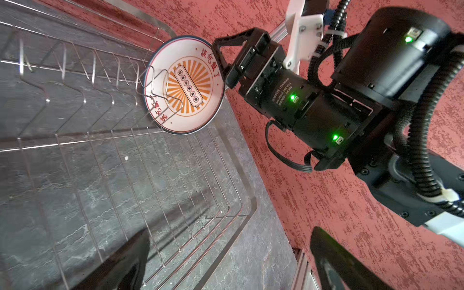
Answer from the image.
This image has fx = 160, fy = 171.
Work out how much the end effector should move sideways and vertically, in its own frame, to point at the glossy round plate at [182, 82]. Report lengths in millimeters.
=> left 94 mm, then up 44 mm
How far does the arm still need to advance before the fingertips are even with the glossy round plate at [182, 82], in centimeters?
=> 28 cm
